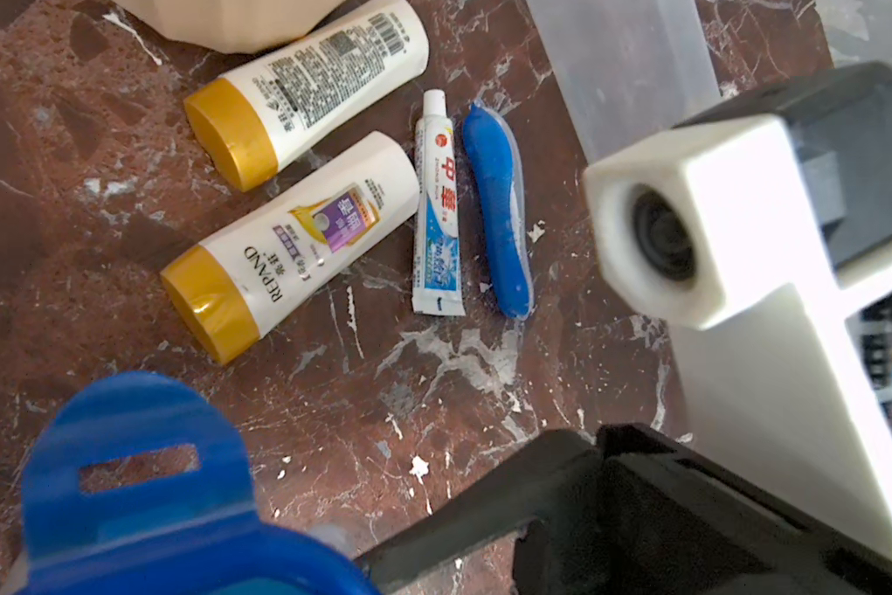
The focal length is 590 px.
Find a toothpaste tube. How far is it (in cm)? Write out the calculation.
Pixel: (437, 289)
Edge pixels: (427, 91), (438, 314)
Apparent size = sqrt((438 - 427)^2 + (314 - 91)^2) = 223 px
Physical size: about 10.6 cm
Distance = focal length * physical size / apparent size = 590 * 10.6 / 223 = 28.0 cm
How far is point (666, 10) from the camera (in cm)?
29.7
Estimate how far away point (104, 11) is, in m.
0.242
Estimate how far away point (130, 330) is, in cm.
22.8
